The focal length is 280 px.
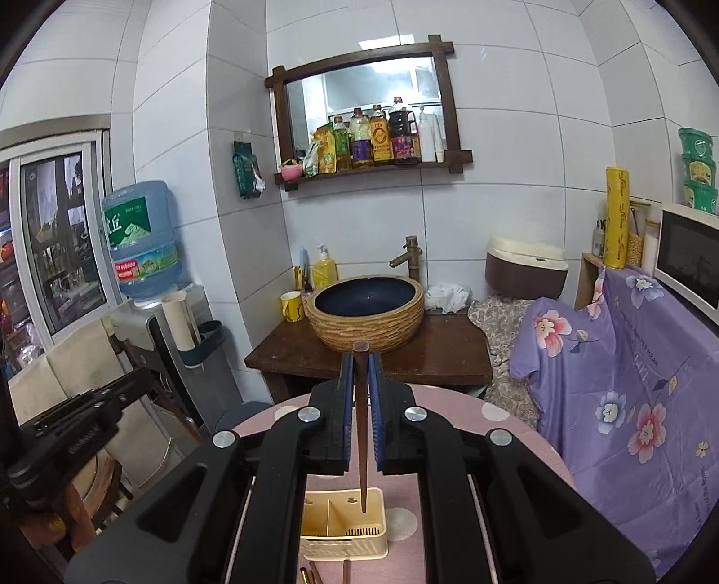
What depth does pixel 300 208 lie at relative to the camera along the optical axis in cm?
111.0

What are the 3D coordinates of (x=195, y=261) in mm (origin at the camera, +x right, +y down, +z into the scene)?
(-586, -103, 854)

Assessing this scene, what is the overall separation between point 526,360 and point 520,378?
1.88 inches

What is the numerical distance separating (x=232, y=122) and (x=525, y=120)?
106.7cm

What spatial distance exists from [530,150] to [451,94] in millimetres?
358

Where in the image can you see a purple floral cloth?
[629,382]

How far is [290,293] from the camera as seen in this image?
1.12m

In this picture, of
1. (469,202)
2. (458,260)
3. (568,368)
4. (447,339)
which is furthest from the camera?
(458,260)

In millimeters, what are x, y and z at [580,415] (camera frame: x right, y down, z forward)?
(616, 351, 527)

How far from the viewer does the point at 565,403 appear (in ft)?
1.72

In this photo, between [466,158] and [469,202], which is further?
[469,202]

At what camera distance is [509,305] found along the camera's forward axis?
818mm

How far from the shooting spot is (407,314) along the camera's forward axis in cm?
77.2

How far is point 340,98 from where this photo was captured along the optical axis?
885 mm

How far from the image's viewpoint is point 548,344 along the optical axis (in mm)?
579

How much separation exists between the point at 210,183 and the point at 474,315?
0.99m

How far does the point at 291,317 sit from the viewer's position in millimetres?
1093

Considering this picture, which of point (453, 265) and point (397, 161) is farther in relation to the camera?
point (453, 265)
